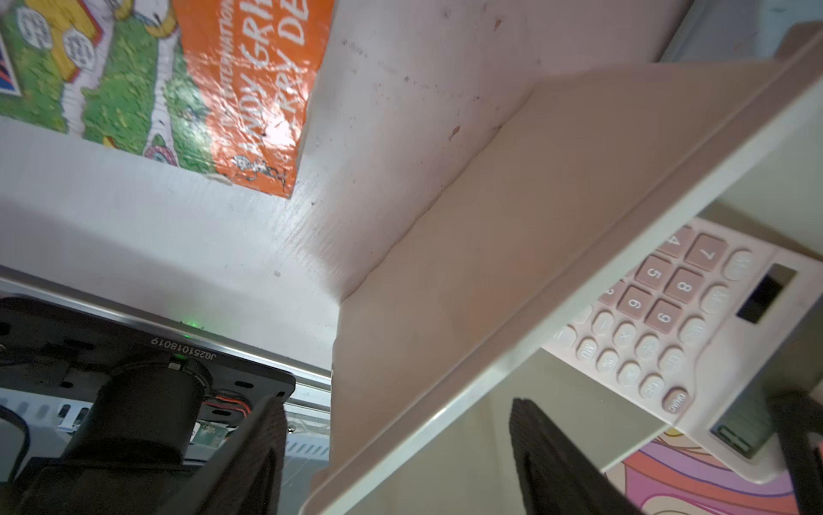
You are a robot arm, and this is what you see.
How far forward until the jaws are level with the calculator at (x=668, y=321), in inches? 3.7 inches
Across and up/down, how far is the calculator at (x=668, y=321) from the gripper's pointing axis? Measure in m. Right by 0.175 metres, down by 0.040 metres
